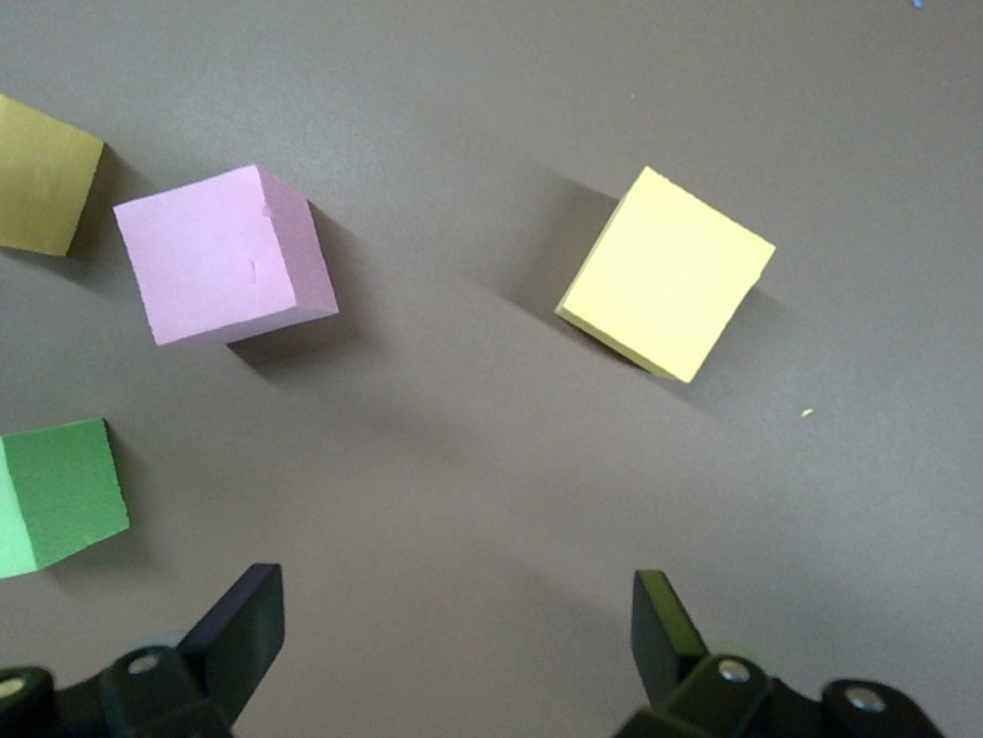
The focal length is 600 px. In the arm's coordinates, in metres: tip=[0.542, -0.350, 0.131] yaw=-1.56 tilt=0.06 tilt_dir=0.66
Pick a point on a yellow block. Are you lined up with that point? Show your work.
Yellow block: at (670, 268)
Going straight down, the gripper lands at: (486, 487)
Gap right in the picture ≈ 0.077 m
Gap up in the picture ≈ 0.100 m
Picture right, in the arm's axes = (cos(yaw), sin(yaw)) = (cos(-1.56), sin(-1.56)) = (0.011, -1.000)
Picture up, in the arm's axes = (-sin(yaw), cos(yaw)) = (1.000, 0.011)
Move = gap right · picture right + gap up · picture up = 0.077 · (0.011, -1.000) + 0.100 · (1.000, 0.011) = (0.101, -0.076) m
New position = tip + move = (0.542, -0.350) + (0.101, -0.076) = (0.643, -0.426) m
Distance to move = √(0.101² + (-0.076)²) = 0.126 m
Lined up (within 0.02 m)? 0.126 ≥ 0.02, so no
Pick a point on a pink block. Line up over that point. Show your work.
Pink block: at (223, 249)
Going straight down, the gripper lands at: (486, 487)
Gap right in the picture ≈ -0.102 m
Gap up in the picture ≈ 0.112 m
Picture right, in the arm's axes = (cos(yaw), sin(yaw)) = (cos(-1.56), sin(-1.56)) = (0.011, -1.000)
Picture up, in the arm's axes = (-sin(yaw), cos(yaw)) = (1.000, 0.011)
Move = gap right · picture right + gap up · picture up = -0.102 · (0.011, -1.000) + 0.112 · (1.000, 0.011) = (0.111, 0.103) m
New position = tip + move = (0.542, -0.350) + (0.111, 0.103) = (0.653, -0.247) m
Distance to move = √(0.111² + 0.103²) = 0.151 m
Already lined up (within 0.02 m)? 0.151 ≥ 0.02, so no
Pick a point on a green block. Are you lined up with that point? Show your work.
Green block: at (63, 503)
Going straight down, the gripper lands at: (486, 487)
Gap right in the picture ≈ -0.195 m
Gap up in the picture ≈ 0.002 m
Picture right, in the arm's axes = (cos(yaw), sin(yaw)) = (cos(-1.56), sin(-1.56)) = (0.011, -1.000)
Picture up, in the arm's axes = (-sin(yaw), cos(yaw)) = (1.000, 0.011)
Move = gap right · picture right + gap up · picture up = -0.195 · (0.011, -1.000) + 0.002 · (1.000, 0.011) = (0.000, 0.195) m
New position = tip + move = (0.542, -0.350) + (0.000, 0.195) = (0.542, -0.155) m
Distance to move = √(0.000² + 0.195²) = 0.195 m
Lined up (within 0.02 m)? 0.195 ≥ 0.02, so no
